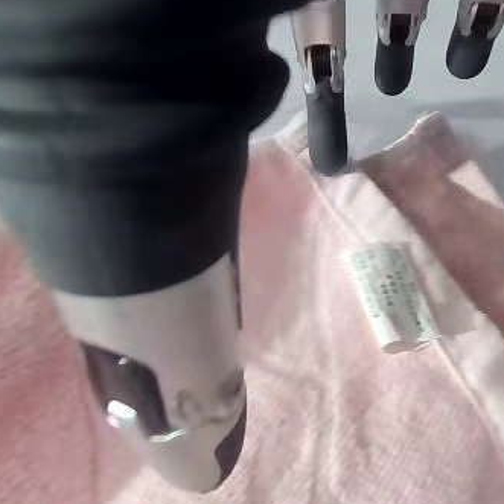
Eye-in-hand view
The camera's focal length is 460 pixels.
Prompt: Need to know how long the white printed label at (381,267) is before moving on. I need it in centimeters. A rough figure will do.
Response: 4 cm.

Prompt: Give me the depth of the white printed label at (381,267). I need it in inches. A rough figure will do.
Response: 7 in.

